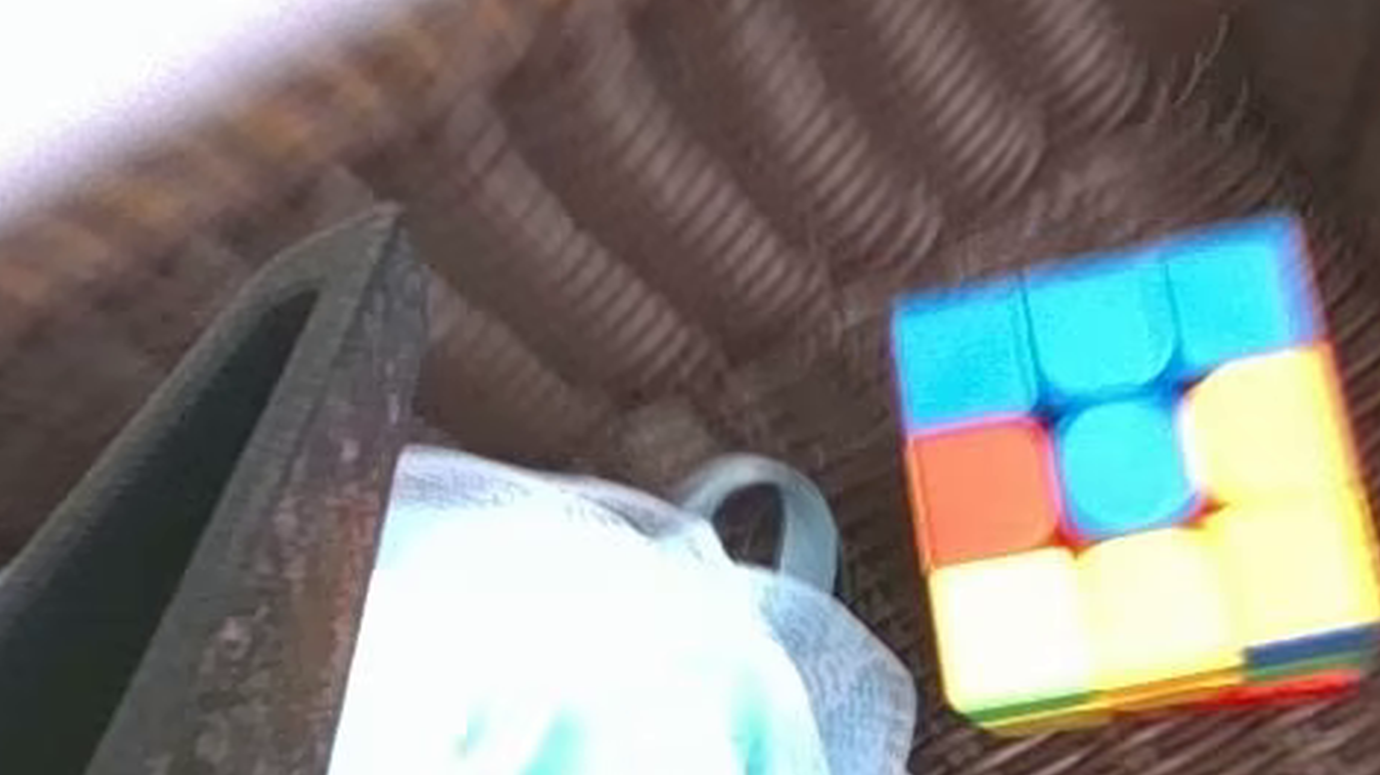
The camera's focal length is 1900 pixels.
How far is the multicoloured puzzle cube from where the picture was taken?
~246 mm
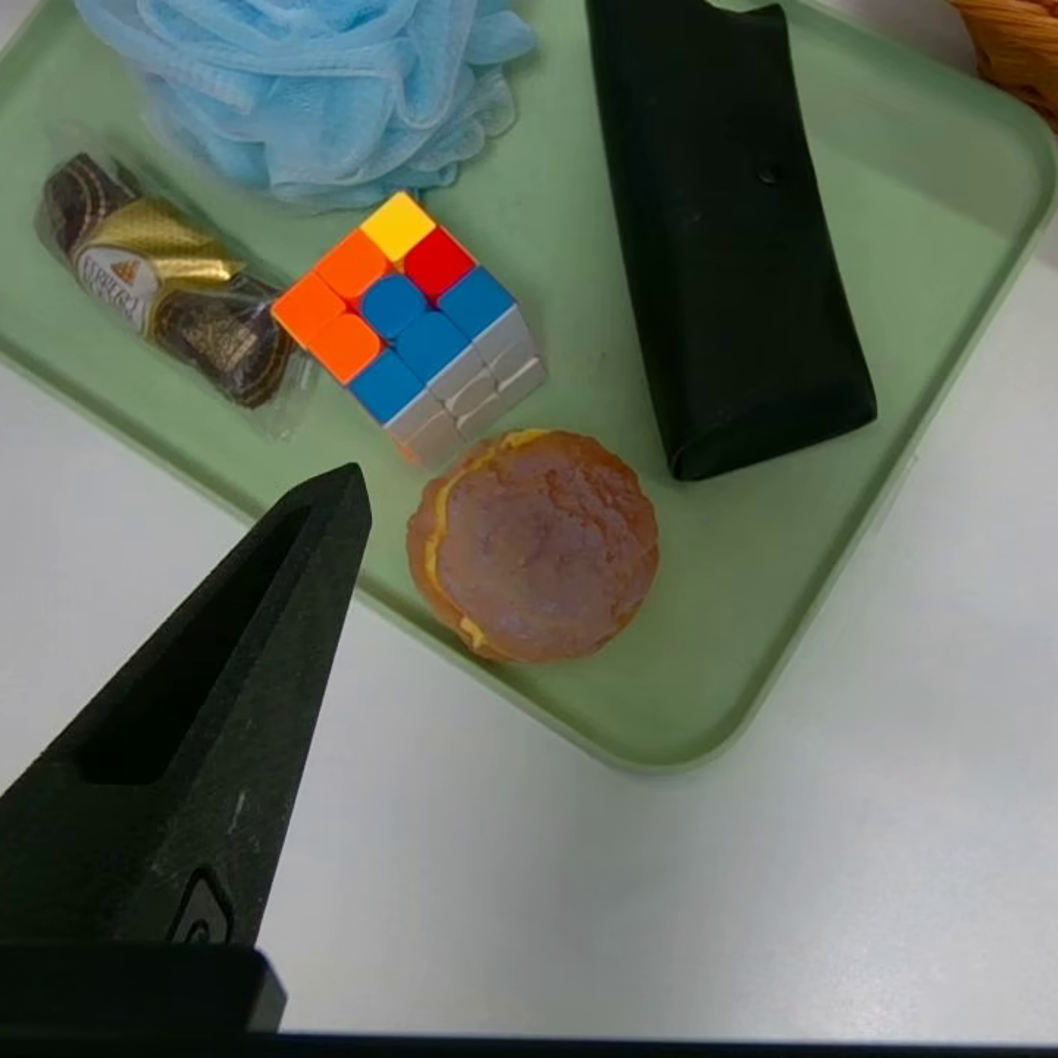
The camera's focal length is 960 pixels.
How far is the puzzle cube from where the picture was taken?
~288 mm
